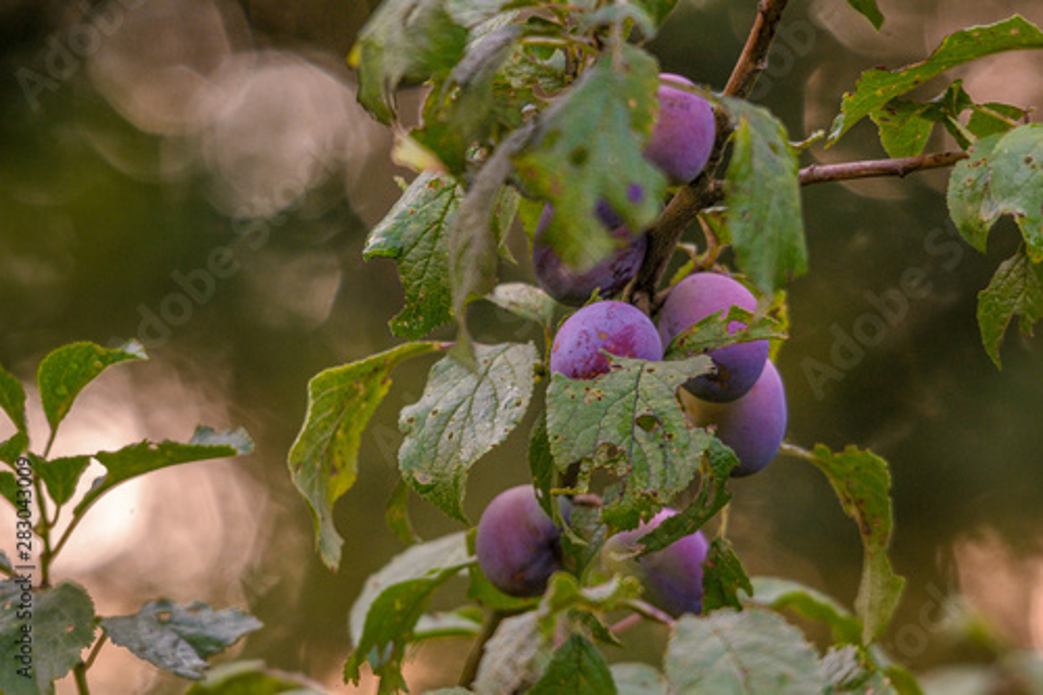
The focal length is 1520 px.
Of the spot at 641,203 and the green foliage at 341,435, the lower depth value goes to the spot at 641,203.
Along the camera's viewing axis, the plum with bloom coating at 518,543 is 0.54 metres out.
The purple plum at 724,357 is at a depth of 0.50 metres.
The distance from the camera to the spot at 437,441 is 0.48 metres.
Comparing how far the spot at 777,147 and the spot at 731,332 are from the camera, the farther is the spot at 731,332.
